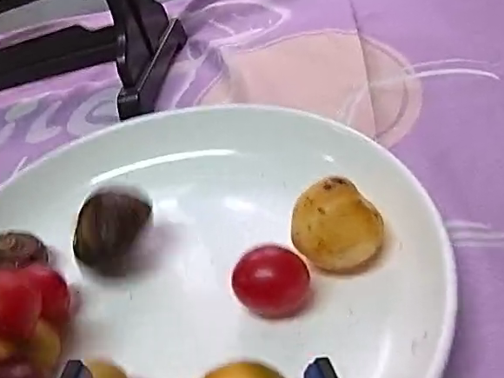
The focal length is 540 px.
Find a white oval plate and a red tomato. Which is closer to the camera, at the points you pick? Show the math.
White oval plate: at (221, 175), depth ~ 28.4 cm
Red tomato: at (269, 276), depth ~ 20.4 cm
Depths: 20.4 < 28.4
Closer: red tomato
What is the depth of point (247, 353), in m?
0.208
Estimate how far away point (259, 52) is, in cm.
37.2
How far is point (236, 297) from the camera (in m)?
0.214
